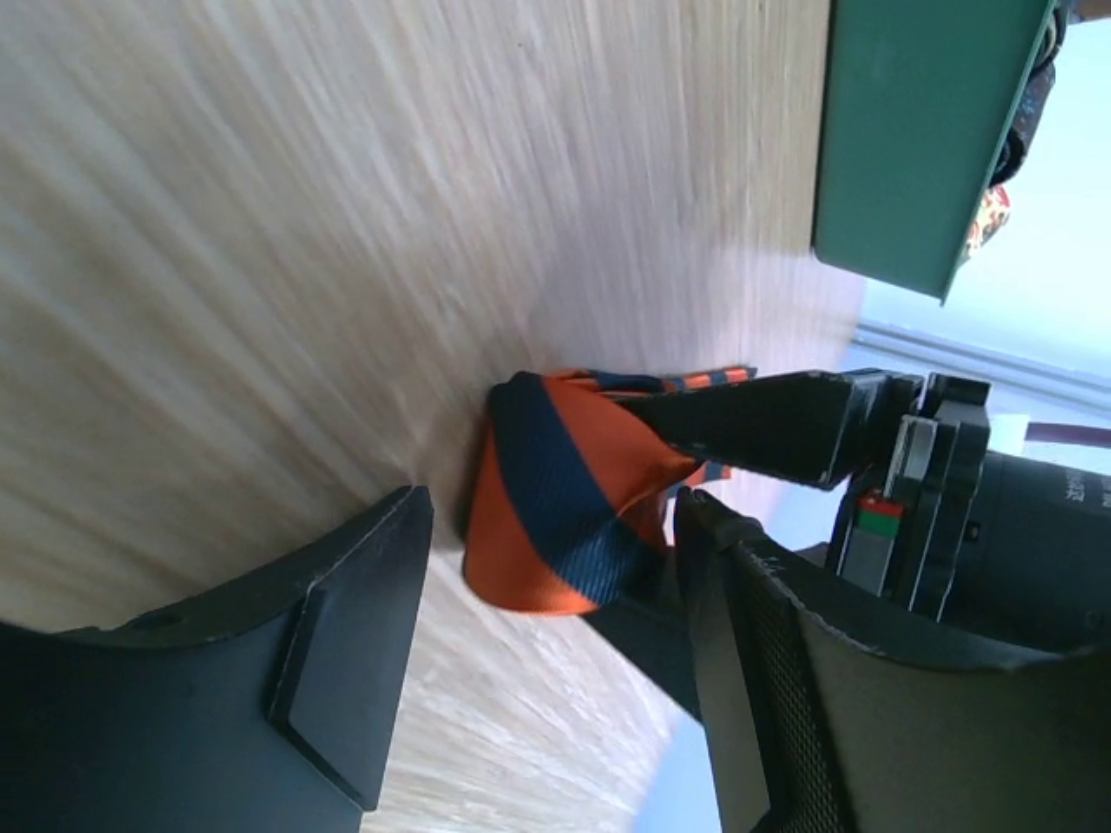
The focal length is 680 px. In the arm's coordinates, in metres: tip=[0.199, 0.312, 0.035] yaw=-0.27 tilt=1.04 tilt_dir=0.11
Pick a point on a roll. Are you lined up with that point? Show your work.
Roll: pixel (565, 504)
Spot straight below the gripper: (545, 497)
Offset right in the picture ≈ 0.001 m
Offset up in the picture ≈ -0.001 m
Picture right, in the arm's axes = (cos(yaw), sin(yaw)) = (cos(-0.27), sin(-0.27)) = (0.964, -0.267)
Picture up, in the arm's axes = (-sin(yaw), cos(yaw)) = (0.267, 0.964)
Move = offset right × picture right + offset up × picture up = 0.001 × (0.964, -0.267) + (-0.001) × (0.267, 0.964) = (0.001, -0.001) m
Goal = tip + move = (0.199, 0.312) + (0.001, -0.001) = (0.200, 0.311) m
Length of the move = √(0.001² + (-0.001)²) = 0.001 m
Lined up (within 0.02 m)? 0.001 < 0.02, so yes
